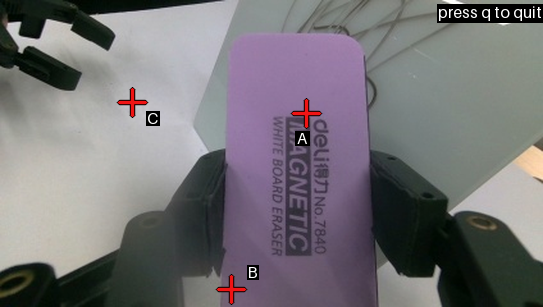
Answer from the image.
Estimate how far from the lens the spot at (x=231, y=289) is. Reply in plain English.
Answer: The camera sees the spot at (x=231, y=289) at a depth of 0.079 m.
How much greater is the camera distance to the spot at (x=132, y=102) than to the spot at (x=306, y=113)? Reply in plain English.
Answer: The depth of the spot at (x=132, y=102) exceeds that of the spot at (x=306, y=113) by 0.228 m.
